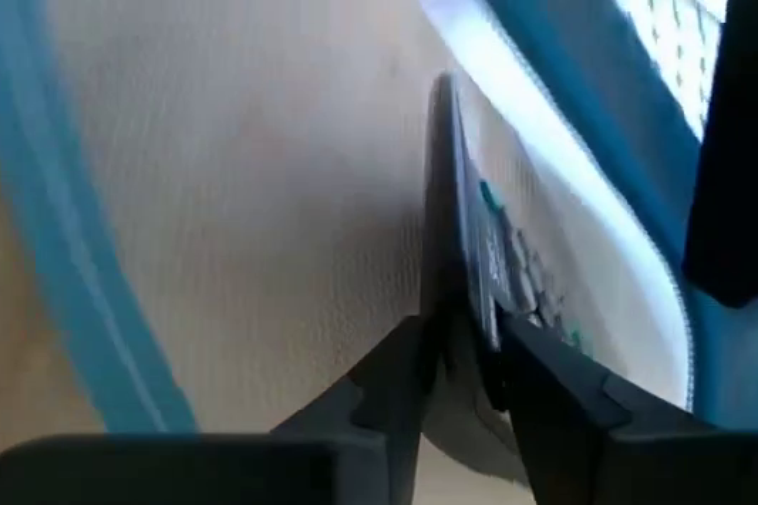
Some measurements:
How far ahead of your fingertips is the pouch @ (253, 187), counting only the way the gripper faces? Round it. 5 centimetres
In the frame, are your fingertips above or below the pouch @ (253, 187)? below
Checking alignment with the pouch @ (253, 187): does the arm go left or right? left
